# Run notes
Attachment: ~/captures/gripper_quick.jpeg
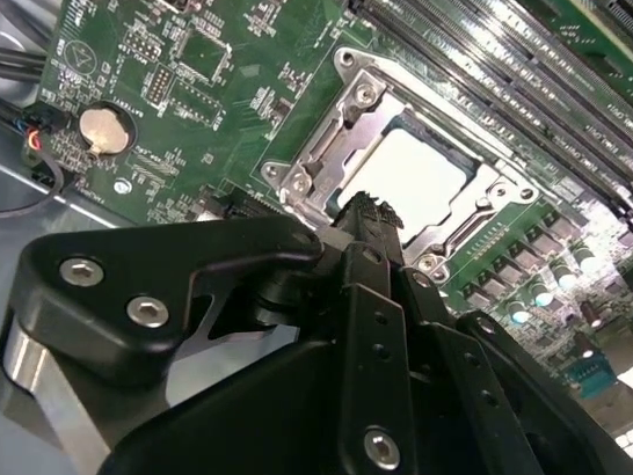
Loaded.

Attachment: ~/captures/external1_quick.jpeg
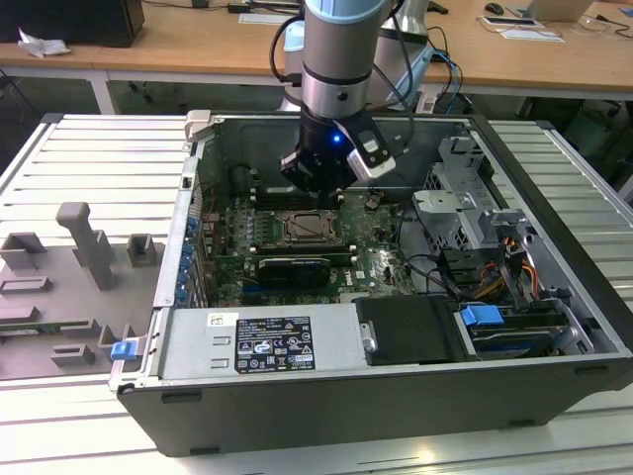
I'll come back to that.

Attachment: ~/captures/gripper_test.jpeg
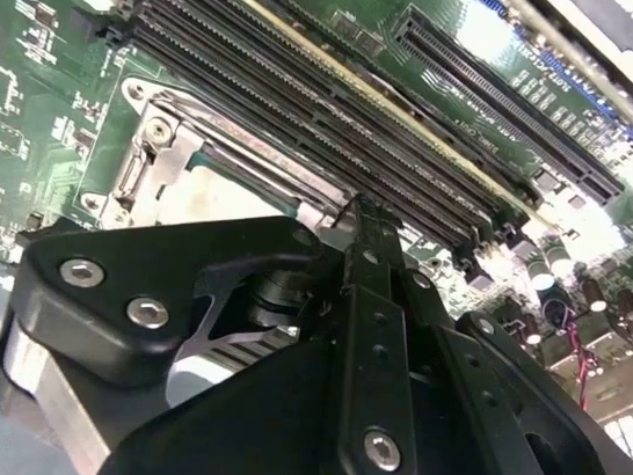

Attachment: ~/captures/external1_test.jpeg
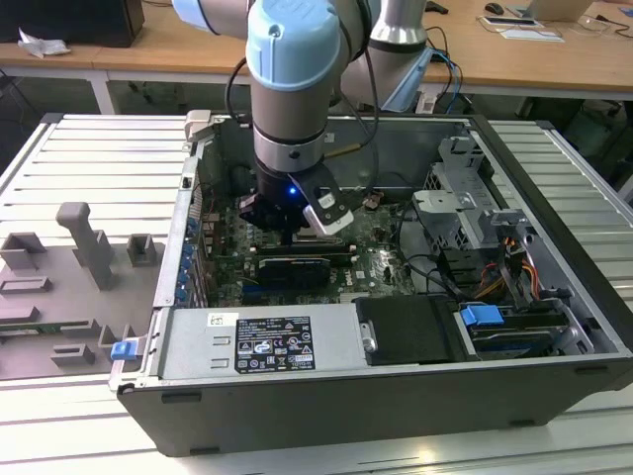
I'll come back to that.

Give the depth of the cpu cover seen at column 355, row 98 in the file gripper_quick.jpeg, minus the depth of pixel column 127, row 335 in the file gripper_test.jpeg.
106 millimetres

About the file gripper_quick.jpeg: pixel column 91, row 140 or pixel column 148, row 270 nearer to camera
pixel column 148, row 270

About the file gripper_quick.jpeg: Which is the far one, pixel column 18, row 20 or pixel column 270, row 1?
pixel column 18, row 20

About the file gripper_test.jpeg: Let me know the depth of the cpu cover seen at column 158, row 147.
163 millimetres

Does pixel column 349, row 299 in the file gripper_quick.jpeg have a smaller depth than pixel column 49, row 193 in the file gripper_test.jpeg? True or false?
true

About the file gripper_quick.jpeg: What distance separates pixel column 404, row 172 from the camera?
185 millimetres

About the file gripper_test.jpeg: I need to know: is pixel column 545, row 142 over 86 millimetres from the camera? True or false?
true

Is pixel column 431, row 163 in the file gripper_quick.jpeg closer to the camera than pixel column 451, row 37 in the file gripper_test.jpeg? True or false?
false

